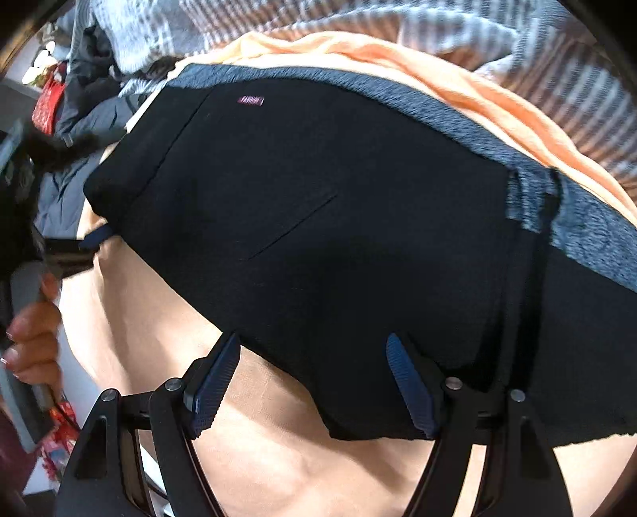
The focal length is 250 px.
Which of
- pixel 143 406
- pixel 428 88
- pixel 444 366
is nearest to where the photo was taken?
pixel 143 406

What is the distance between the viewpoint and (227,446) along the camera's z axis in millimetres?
129

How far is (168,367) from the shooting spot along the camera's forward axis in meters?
0.142

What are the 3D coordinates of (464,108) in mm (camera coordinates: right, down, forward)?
(113, -122, 129)

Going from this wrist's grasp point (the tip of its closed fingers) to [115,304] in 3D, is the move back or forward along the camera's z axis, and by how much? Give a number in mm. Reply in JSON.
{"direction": "forward", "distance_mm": 29}

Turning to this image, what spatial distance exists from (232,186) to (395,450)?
0.190m

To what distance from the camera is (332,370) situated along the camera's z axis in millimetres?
118

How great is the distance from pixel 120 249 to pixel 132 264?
2.6 cm

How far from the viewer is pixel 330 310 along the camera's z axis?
4.90 inches

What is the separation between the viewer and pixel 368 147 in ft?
0.434

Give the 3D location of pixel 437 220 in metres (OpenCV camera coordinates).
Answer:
(0.066, -0.027, 0.117)

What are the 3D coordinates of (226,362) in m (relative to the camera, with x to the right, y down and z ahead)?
(-0.038, 0.040, 0.096)

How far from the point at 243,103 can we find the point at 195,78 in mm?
100

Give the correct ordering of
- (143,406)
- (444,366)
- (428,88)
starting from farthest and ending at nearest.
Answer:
(428,88), (444,366), (143,406)

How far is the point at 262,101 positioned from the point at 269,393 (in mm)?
203

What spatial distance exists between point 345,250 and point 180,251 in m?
0.109

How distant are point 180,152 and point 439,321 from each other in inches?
8.60

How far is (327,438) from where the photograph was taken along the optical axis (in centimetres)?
11.6

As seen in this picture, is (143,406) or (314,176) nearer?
(143,406)

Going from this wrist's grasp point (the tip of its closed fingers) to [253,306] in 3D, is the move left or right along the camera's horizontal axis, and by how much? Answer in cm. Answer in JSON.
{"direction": "left", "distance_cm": 3.5}

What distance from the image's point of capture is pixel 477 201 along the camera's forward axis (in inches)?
4.47

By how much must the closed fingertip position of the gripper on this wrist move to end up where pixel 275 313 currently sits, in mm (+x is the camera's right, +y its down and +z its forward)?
(-22, -13, 2)

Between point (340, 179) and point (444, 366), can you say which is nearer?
point (444, 366)

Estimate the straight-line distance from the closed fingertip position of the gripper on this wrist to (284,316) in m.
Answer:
0.021

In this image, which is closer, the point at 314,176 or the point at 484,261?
the point at 484,261

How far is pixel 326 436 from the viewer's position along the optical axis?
0.116 meters

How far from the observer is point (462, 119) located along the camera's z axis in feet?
0.385
